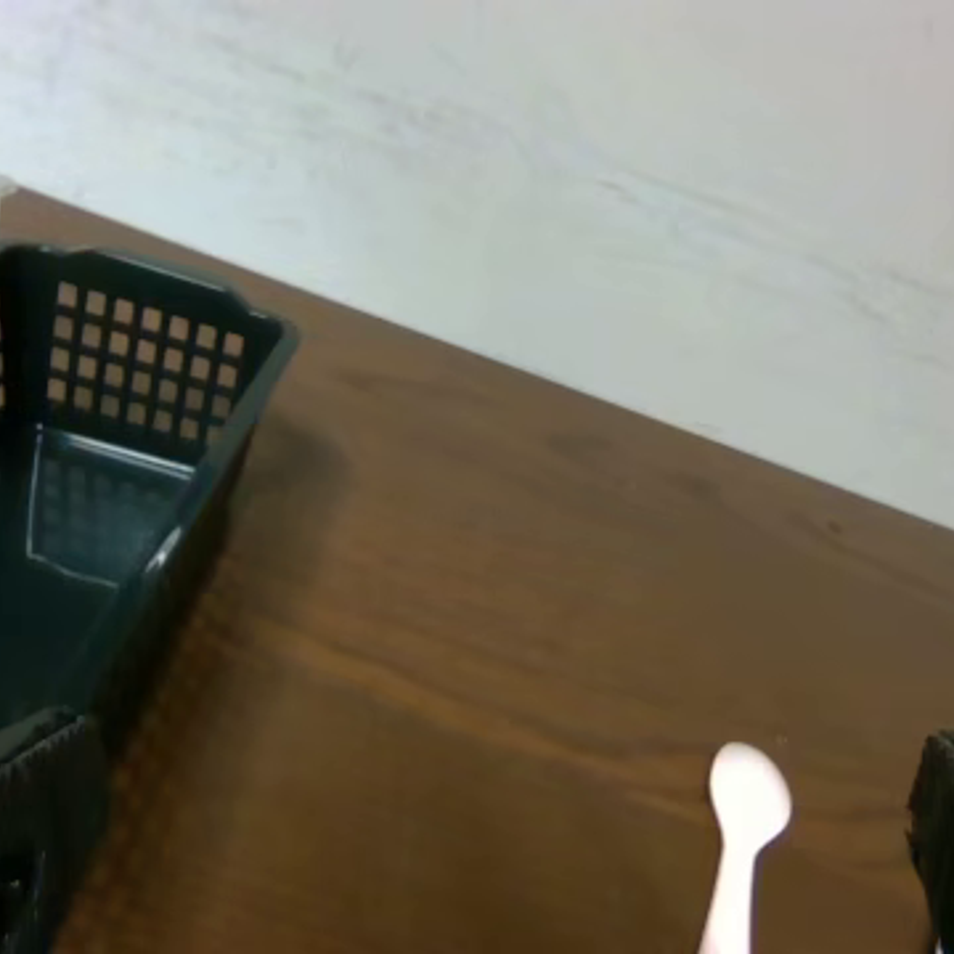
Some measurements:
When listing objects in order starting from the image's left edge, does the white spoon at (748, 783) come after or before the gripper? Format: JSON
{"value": "after"}
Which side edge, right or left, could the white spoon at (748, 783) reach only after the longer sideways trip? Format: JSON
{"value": "left"}
